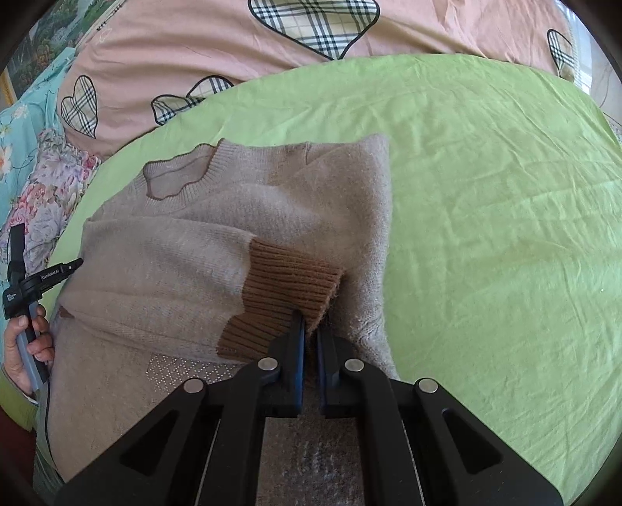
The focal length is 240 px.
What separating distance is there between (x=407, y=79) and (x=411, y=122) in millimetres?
117

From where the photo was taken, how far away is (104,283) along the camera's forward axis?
7.71 inches

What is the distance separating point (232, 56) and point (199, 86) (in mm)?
89

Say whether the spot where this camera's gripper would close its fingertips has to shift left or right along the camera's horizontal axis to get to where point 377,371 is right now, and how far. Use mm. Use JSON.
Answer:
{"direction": "right", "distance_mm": 22}

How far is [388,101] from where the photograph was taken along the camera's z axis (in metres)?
0.233

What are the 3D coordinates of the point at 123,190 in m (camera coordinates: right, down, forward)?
(-0.291, -0.104, 0.284)

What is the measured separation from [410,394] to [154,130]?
58.4 centimetres

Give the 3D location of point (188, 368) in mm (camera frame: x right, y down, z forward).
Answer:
(-81, 74, 134)

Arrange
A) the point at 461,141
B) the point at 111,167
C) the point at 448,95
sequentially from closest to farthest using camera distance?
1. the point at 461,141
2. the point at 448,95
3. the point at 111,167

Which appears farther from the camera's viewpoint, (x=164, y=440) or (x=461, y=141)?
(x=461, y=141)

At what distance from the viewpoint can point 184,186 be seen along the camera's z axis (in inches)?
9.41

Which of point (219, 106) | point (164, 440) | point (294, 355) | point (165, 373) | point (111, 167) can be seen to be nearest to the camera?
point (164, 440)

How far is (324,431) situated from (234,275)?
100 mm

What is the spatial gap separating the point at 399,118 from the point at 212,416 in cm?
28.5

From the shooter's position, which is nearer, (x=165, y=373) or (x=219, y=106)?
(x=165, y=373)

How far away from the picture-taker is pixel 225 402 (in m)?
0.064

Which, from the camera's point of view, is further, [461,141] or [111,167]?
[111,167]

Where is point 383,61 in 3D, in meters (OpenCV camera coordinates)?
(0.117, -0.309, 0.272)

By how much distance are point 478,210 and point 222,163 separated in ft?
0.804

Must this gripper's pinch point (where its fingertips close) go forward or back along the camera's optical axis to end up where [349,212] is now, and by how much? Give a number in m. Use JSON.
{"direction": "forward", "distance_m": 0.021}

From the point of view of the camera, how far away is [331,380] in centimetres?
7.5

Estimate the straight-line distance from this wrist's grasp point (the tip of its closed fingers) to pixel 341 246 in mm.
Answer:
47

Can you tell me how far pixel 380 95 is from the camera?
0.794 feet

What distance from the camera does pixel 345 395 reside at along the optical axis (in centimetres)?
6.9

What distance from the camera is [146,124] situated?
38.5cm

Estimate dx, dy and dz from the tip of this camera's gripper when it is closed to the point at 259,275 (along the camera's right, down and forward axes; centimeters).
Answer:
(-3.0, -2.7, 0.5)

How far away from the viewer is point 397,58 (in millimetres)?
267
